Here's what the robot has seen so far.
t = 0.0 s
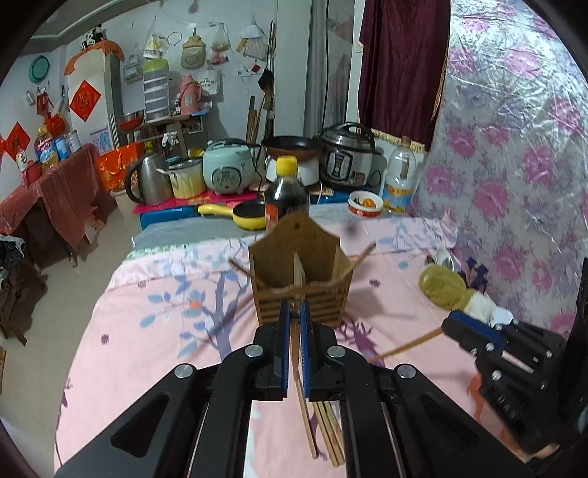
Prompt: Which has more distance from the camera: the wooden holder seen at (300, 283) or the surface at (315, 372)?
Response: wooden holder seen at (300, 283)

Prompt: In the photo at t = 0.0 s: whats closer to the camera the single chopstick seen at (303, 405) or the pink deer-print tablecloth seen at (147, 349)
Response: single chopstick

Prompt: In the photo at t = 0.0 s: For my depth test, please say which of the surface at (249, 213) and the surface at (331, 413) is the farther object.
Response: surface at (249, 213)

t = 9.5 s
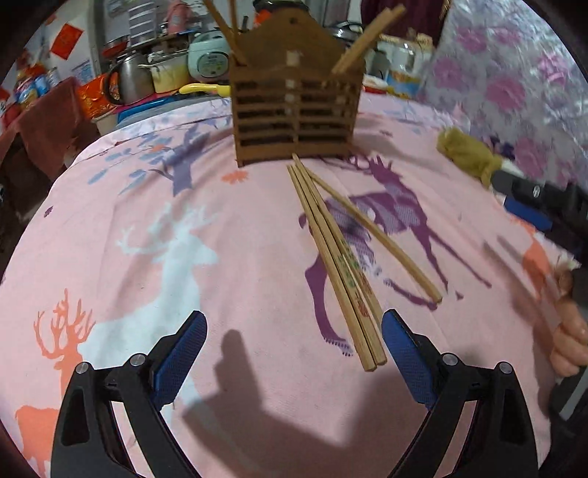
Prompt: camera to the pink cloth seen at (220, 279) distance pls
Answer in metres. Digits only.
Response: 0.152

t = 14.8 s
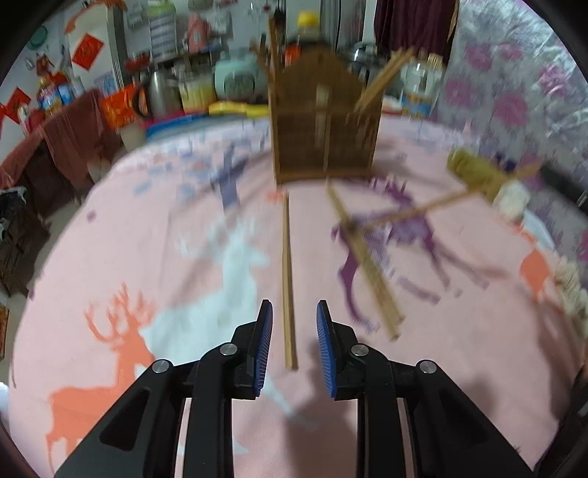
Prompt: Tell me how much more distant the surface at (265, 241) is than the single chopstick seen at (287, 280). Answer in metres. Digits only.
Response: 0.031

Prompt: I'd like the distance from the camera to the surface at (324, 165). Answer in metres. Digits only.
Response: 0.296

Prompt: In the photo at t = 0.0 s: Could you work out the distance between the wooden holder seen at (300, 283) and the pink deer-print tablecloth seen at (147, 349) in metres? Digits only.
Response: 0.306

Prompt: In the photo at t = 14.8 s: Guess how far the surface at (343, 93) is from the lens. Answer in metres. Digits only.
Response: 0.269

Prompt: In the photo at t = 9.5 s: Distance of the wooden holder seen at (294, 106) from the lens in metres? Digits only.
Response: 0.207

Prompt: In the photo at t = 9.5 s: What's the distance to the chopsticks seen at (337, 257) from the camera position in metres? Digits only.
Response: 0.165

